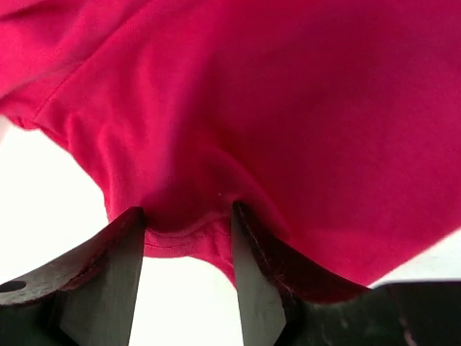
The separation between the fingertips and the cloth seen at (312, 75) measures 68 mm.
